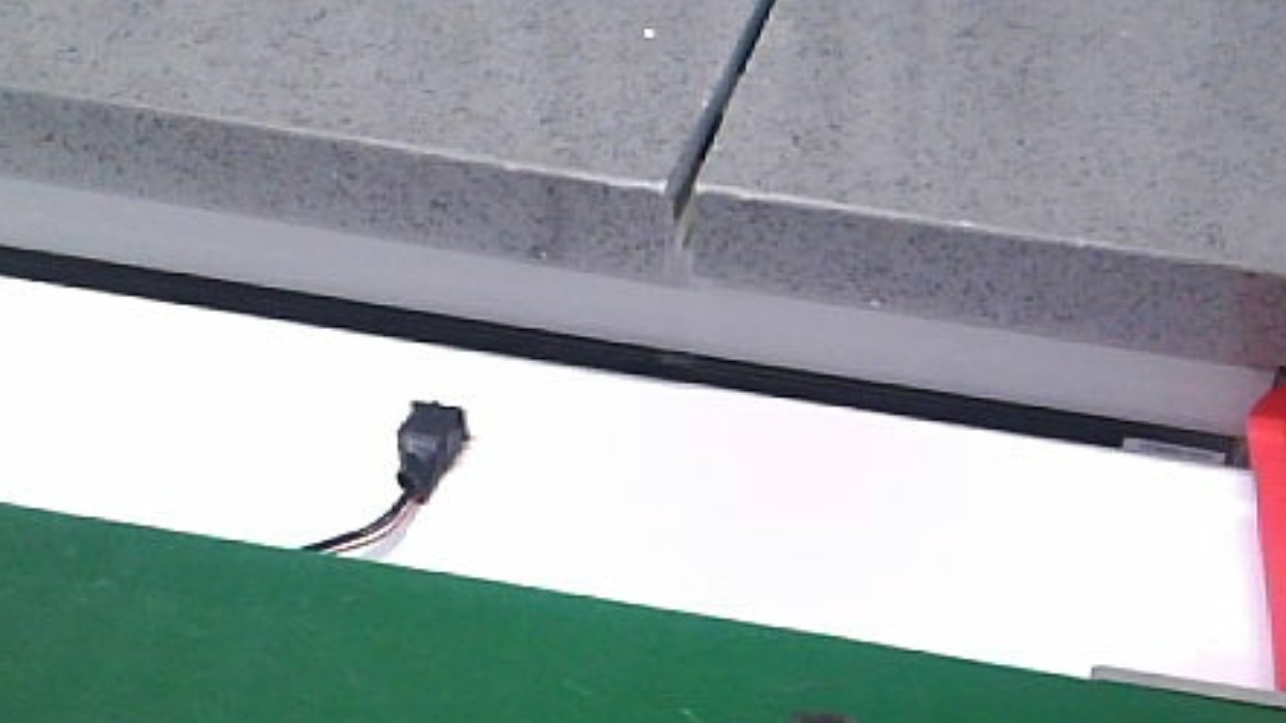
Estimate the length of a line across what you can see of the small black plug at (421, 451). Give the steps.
Actual size ≈ 3.4 cm
Opposite edges: (401, 485), (450, 406)
Size in pixels = sqrt((450 - 401)^2 + (485 - 406)^2) = 93 px
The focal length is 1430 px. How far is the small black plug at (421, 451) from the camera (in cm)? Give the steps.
Distance = focal length * actual size / size in pixels = 1430 * 3.4 / 93 = 52.3 cm
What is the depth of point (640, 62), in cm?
55.5
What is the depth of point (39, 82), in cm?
52.1
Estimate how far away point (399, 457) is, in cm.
51.6
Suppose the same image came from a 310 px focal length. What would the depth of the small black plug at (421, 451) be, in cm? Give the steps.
Distance = focal length * actual size / size in pixels = 310 * 3.4 / 93 = 11.3 cm
